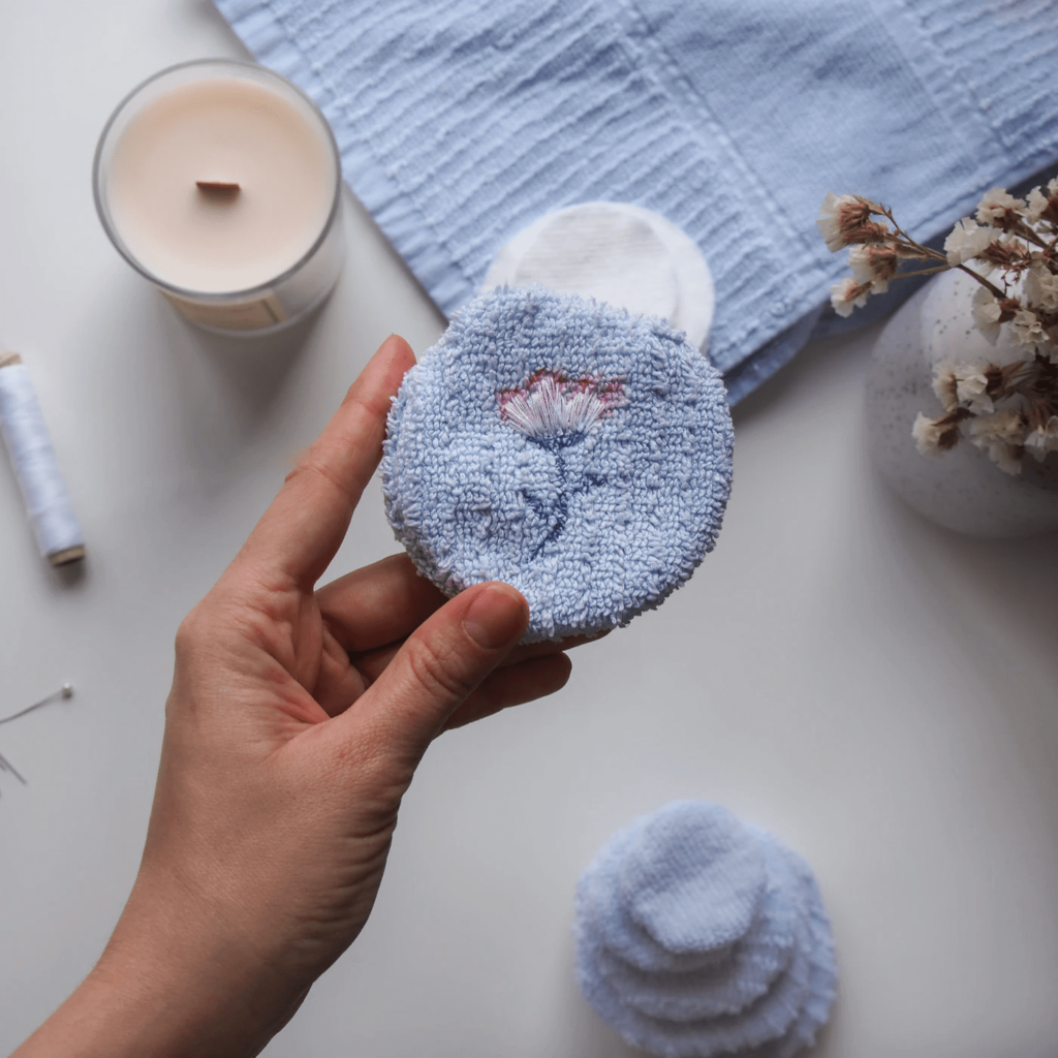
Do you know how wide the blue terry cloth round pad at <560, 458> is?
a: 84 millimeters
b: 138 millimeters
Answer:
a
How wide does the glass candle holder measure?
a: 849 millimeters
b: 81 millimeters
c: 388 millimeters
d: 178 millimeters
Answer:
b
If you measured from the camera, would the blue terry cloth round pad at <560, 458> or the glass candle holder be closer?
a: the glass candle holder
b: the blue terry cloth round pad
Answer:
b
